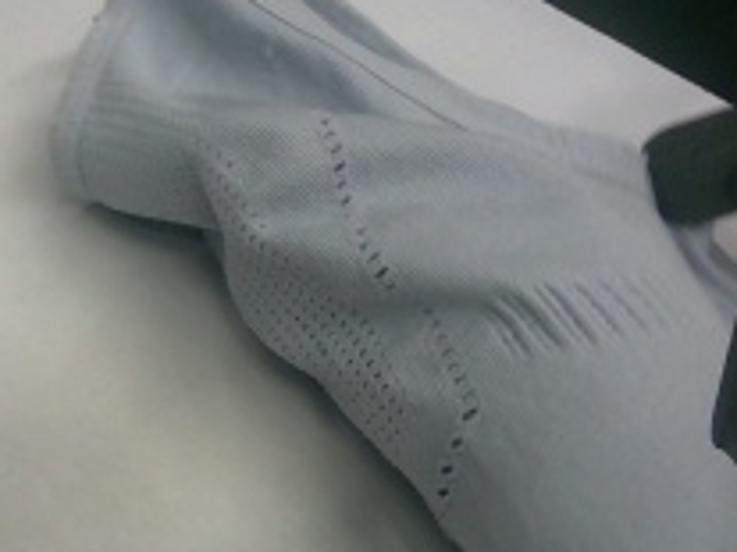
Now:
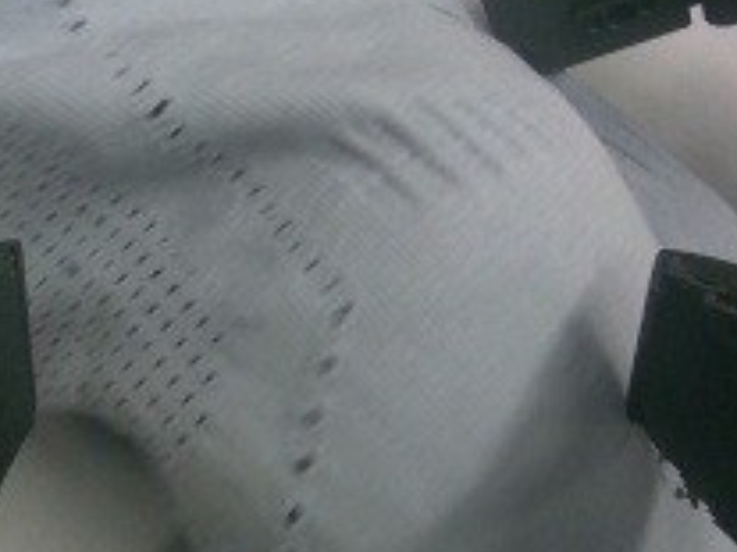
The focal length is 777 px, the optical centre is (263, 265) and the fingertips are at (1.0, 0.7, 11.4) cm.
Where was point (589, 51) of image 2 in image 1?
out of view
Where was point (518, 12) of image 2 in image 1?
[681, 174]
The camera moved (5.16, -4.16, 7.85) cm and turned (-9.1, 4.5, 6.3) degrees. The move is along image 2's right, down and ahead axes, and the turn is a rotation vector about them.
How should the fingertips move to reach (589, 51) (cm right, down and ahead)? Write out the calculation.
Match in image 1: out of view, so can't triangulate
Estimated depth ~ 17.7 cm
Right of the camera = (x - centre x) * depth / focal length = (589 - 263) * 17.7 / 777 = 7.4 cm
Down from the camera = (y - centre y) * depth / focal length = (51 - 265) * 17.7 / 777 = -4.9 cm
Offset = (right, down, depth) - fingertips = (7.4, -4.9, 17.7) - (1.0, 0.7, 11.4) = (6.4, -5.6, 6.3) cm
Between the fingers? no
